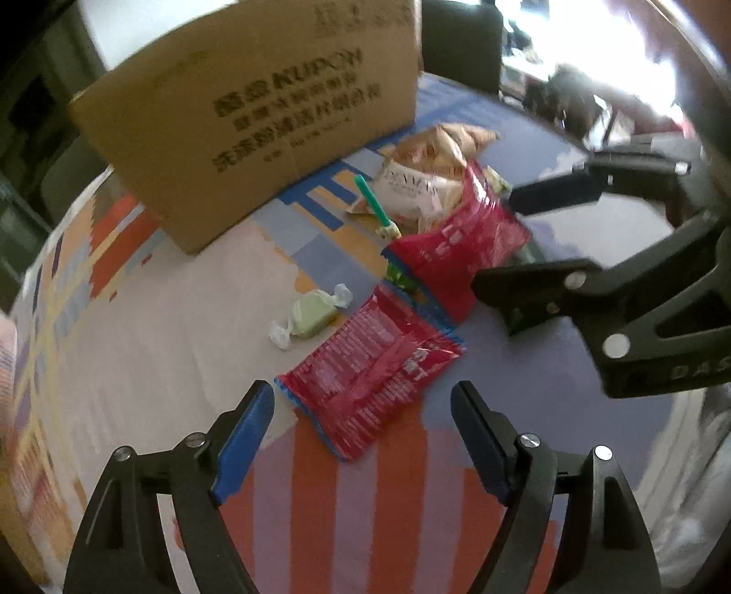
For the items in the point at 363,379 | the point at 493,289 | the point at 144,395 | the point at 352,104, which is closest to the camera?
the point at 493,289

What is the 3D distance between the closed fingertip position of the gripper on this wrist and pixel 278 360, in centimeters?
4.7

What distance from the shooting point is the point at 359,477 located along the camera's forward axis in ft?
0.386

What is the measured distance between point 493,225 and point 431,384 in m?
0.082

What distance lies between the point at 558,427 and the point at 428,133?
0.654ft

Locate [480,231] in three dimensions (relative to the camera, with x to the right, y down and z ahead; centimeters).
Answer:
(5.2, -3.5, 11.3)

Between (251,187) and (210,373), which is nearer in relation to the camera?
(210,373)

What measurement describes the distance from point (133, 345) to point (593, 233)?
1.195 ft

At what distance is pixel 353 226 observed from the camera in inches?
6.91

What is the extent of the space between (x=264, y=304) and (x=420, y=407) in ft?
0.342

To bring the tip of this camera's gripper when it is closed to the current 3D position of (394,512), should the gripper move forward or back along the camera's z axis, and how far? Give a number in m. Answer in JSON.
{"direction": "back", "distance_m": 0.022}

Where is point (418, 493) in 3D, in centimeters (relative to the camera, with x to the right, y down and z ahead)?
(2.7, 8.7, 11.1)

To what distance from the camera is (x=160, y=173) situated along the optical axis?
115 mm

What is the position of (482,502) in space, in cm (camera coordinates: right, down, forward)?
(5.9, 9.4, 10.5)

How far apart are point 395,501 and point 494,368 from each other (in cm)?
8.3

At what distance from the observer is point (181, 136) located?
0.353ft

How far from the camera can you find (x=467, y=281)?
122mm

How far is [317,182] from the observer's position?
19.7 centimetres

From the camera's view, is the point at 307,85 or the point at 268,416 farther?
the point at 307,85

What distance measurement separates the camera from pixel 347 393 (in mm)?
121

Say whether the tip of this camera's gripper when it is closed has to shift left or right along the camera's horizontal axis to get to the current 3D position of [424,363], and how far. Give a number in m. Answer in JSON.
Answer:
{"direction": "right", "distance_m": 0.029}

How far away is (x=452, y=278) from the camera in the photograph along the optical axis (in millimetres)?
122

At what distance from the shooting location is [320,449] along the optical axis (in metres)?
0.125

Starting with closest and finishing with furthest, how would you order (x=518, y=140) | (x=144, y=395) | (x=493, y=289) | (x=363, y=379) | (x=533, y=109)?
(x=493, y=289), (x=363, y=379), (x=144, y=395), (x=518, y=140), (x=533, y=109)

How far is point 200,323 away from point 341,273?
0.316 feet

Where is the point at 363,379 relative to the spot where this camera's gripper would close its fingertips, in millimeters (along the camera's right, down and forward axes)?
(1, -5, -8)

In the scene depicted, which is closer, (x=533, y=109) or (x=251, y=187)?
(x=251, y=187)
